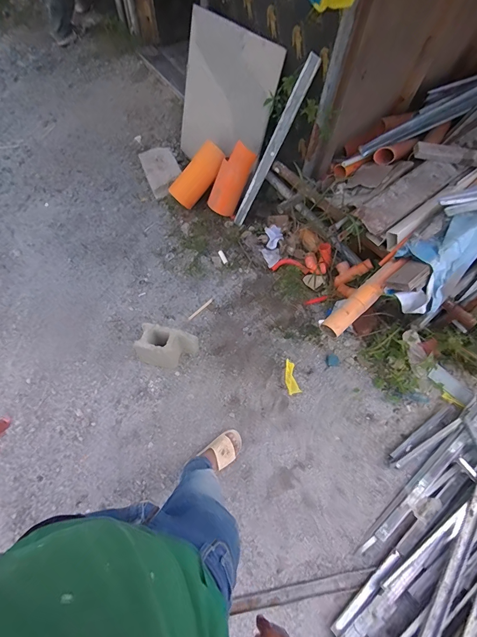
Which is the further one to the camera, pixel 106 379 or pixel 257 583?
pixel 106 379

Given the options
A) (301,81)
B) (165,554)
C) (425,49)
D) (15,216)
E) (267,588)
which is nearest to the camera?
(165,554)

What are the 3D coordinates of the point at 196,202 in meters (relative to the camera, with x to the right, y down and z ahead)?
(-0.243, -0.676, 1.976)

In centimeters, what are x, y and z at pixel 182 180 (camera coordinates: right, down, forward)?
(-31.6, -78.3, 192.3)

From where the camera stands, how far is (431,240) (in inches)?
56.98

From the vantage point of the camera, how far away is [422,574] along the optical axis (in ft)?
4.047

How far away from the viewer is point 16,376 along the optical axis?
1.546m

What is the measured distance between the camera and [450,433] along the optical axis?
1484 millimetres

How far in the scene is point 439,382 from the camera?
1.566 metres

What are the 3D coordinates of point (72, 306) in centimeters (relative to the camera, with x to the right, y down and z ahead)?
(-84.3, -6.2, 172.7)

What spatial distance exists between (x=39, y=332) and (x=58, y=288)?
257 mm

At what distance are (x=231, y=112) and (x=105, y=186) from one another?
0.882 m

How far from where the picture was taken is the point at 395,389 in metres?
1.598

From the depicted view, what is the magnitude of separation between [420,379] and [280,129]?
1.322 m

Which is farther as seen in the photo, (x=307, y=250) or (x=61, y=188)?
(x=61, y=188)

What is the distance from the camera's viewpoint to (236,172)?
175.7 centimetres

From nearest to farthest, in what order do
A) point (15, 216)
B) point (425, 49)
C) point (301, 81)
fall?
point (301, 81), point (425, 49), point (15, 216)

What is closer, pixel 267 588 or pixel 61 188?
pixel 267 588

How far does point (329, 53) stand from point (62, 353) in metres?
1.679

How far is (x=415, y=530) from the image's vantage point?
131.3 centimetres

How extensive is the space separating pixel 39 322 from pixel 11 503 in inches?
31.33

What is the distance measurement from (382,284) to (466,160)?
861 mm

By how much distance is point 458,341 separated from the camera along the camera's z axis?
1525 millimetres
